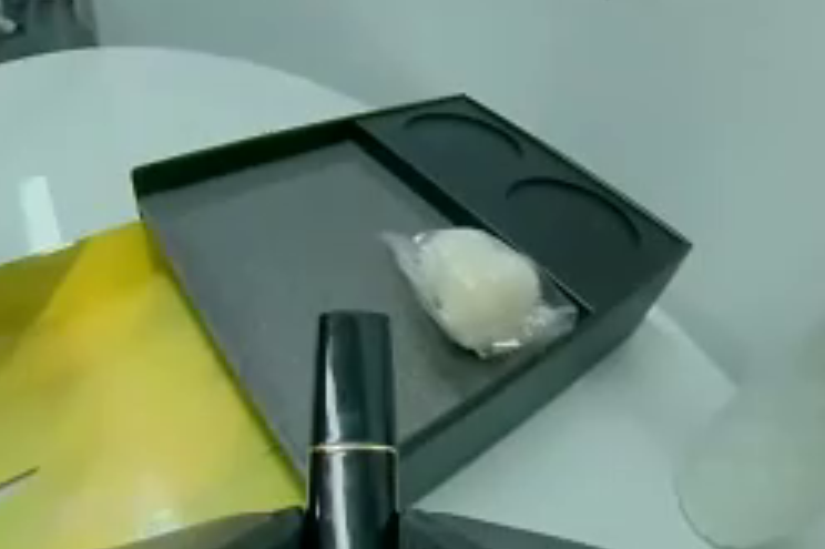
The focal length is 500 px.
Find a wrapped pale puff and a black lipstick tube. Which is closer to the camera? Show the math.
Wrapped pale puff: pixel (477, 287), depth ≈ 18.8 cm
Black lipstick tube: pixel (350, 444), depth ≈ 11.9 cm
Comparison: 11.9 < 18.8
Closer: black lipstick tube
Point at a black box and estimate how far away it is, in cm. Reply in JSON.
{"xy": [297, 234], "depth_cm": 25.3}
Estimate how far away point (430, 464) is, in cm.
18.8
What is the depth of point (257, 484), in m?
0.215
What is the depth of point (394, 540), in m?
0.112
